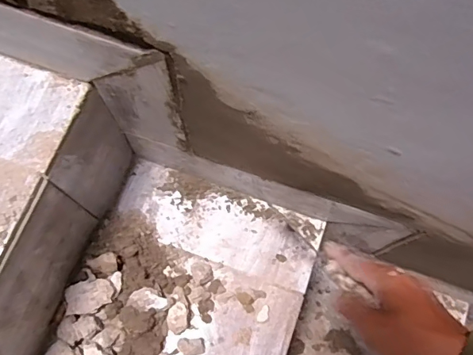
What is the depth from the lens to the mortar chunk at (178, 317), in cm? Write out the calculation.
Edge pixels: (177, 301), (177, 334)
Physical size across the view ≈ 3.7 cm
Apparent size = 334 − 301 = 33 px
Focal length ≈ 460 px
Depth = focal length × physical size ÷ apparent size = 460 × 3.7 ÷ 33 = 51.6 cm
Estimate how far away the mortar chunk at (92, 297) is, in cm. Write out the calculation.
Edge pixels: (65, 299), (114, 291)
Physical size across the view ≈ 5.6 cm
Apparent size = √((114 − 65)² + (299 − 291)²) = 50 px
Depth = focal length × physical size ÷ apparent size = 460 × 5.6 ÷ 50 = 51.5 cm
